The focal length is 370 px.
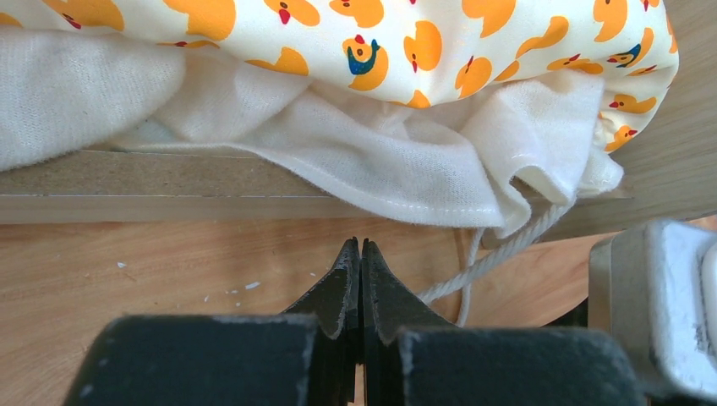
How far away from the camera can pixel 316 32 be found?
3.66 inches

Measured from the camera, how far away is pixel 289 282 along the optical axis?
0.231 m

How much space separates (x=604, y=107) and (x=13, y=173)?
0.217 meters

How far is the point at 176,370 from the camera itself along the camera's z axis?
3.1 centimetres

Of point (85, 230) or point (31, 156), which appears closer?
point (31, 156)

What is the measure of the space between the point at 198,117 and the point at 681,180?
21.6cm

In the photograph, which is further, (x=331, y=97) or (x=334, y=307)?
(x=331, y=97)

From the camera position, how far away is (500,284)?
0.981 ft

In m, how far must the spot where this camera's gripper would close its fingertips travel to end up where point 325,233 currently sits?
0.101

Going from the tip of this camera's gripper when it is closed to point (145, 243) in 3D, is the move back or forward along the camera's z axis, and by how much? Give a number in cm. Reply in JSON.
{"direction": "forward", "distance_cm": 5.3}

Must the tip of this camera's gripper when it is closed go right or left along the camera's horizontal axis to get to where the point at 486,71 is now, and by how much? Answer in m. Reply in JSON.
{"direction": "right", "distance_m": 0.041}

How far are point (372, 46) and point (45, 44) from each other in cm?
7.8

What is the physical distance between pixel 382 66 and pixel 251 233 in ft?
0.510

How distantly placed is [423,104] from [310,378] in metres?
0.101

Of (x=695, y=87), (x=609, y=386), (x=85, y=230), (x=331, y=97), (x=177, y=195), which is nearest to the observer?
(x=609, y=386)

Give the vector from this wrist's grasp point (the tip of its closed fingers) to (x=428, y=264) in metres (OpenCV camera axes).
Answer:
(0.049, 0.026, 0.126)

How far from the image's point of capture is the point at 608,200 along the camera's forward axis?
20.3cm

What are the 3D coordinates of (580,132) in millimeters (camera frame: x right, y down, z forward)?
(84, -29, 142)

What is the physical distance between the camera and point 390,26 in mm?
106

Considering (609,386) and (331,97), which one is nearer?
(609,386)

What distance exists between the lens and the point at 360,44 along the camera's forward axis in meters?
0.099

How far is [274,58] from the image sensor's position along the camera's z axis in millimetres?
93

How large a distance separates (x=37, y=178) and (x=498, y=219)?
0.132m

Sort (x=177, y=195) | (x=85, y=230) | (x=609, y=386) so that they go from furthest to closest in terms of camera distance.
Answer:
1. (x=85, y=230)
2. (x=177, y=195)
3. (x=609, y=386)

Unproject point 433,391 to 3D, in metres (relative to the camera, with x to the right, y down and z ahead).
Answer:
(0.006, 0.016, 0.031)

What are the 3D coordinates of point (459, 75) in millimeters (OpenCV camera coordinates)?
(30, -41, 115)

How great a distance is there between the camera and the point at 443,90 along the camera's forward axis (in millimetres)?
118
